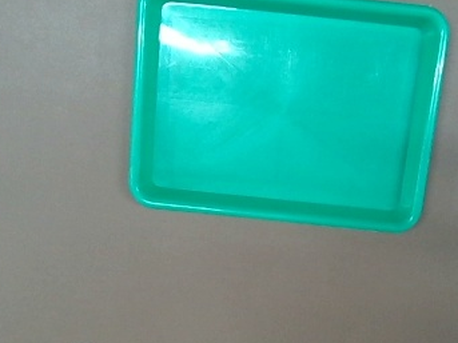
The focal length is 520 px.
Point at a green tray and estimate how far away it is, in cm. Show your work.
Location: (286, 106)
Edge pixels: (135, 90), (434, 121)
Size in the image = sqrt((434 - 135)**2 + (121 - 90)**2) = 301 px
Real size ~ 33.7 cm
Distance = focal length * real size / size in the image = 520 * 33.7 / 301 = 58.2 cm
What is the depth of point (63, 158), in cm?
61.2
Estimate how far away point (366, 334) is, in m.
0.66
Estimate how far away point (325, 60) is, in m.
0.59
